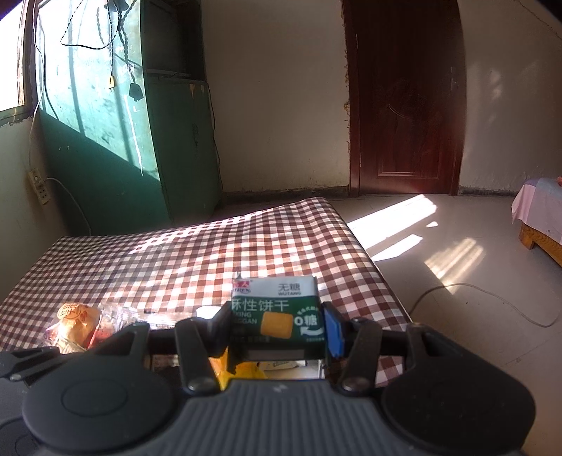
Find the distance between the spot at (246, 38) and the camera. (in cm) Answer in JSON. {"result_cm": 115.8}
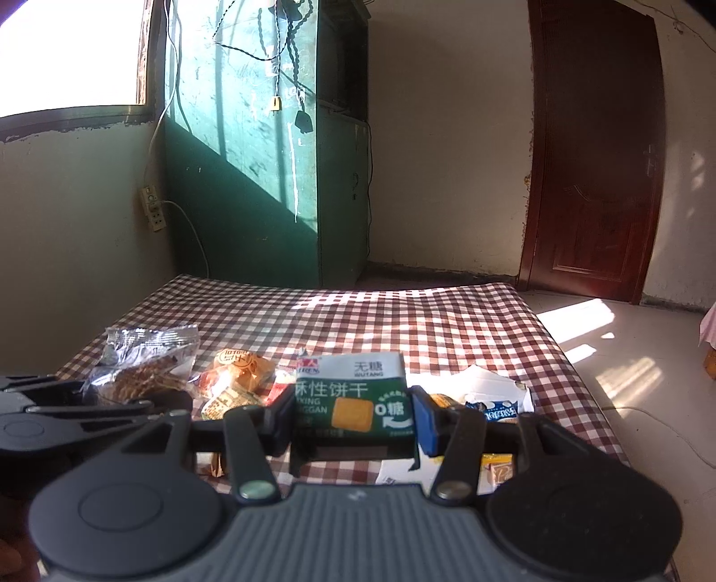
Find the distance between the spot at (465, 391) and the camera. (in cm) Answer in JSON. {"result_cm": 38.0}
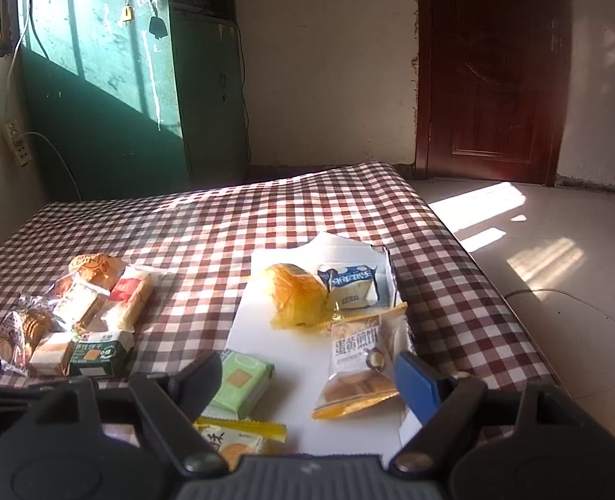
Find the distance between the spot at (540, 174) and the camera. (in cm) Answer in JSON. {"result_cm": 177.1}
